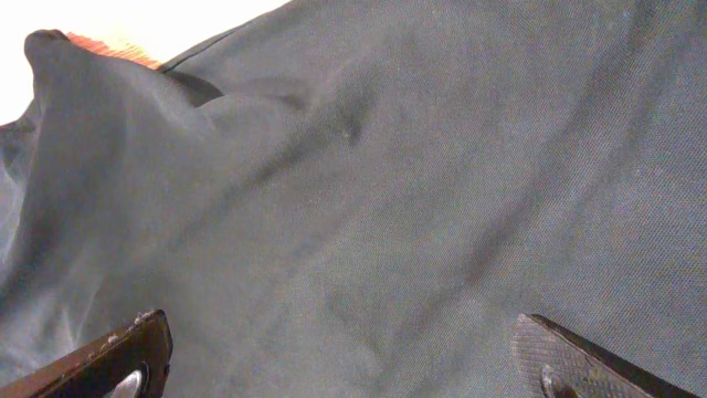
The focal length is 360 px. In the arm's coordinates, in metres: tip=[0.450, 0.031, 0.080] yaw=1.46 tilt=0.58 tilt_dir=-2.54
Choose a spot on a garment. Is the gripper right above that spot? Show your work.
Garment: at (396, 171)
Going straight down, the gripper lands at: (421, 268)
Offset right in the picture ≈ -0.013 m
Offset up in the picture ≈ 0.048 m
Picture right, in the arm's axes = (cos(yaw), sin(yaw)) = (cos(1.46), sin(1.46)) = (0.111, 0.994)
Picture up, in the arm's axes = (-sin(yaw), cos(yaw)) = (-0.994, 0.111)
Move = offset right × picture right + offset up × picture up = -0.013 × (0.111, 0.994) + 0.048 × (-0.994, 0.111) = (-0.049, -0.008) m
Goal = tip + move = (0.450, 0.031) + (-0.049, -0.008) = (0.401, 0.023) m
Distance to move = √((-0.049)² + (-0.008)²) = 0.050 m
Lined up (within 0.02 m)? 0.050 ≥ 0.02, so no
